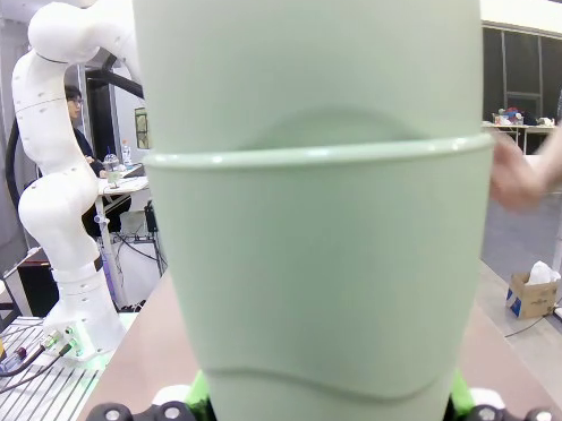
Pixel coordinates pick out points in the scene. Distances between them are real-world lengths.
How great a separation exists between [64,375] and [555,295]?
2494mm

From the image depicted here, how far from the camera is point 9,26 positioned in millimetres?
3184

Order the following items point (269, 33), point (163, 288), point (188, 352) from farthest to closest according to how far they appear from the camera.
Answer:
point (163, 288), point (188, 352), point (269, 33)

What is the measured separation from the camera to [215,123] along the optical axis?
6.6 cm

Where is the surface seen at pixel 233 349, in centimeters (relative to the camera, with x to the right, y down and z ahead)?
(-1.0, 2.8, 7.8)

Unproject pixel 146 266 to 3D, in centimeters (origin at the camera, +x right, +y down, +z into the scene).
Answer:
(-84.5, 34.4, 245.5)

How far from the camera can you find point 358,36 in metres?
0.06

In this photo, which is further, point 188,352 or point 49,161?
point 49,161

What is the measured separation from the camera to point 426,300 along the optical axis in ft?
0.23

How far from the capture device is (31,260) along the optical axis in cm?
218.4

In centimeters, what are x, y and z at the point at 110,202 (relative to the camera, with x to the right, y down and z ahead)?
(-109.6, -6.3, 247.3)

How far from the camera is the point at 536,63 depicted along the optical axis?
5086 mm

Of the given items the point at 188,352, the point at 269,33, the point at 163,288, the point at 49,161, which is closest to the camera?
the point at 269,33

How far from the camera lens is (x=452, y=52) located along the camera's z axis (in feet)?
0.20

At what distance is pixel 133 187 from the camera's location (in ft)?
7.64

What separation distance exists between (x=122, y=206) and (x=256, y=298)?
275.9cm

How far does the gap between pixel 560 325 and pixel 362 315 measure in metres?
2.62

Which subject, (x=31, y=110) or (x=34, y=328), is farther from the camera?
(x=34, y=328)

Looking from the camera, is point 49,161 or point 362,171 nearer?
point 362,171

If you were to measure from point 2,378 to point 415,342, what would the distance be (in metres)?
0.96

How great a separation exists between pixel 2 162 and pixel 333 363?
4228mm

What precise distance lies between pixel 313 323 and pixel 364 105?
3.8cm

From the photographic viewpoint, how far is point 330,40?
0.06 m
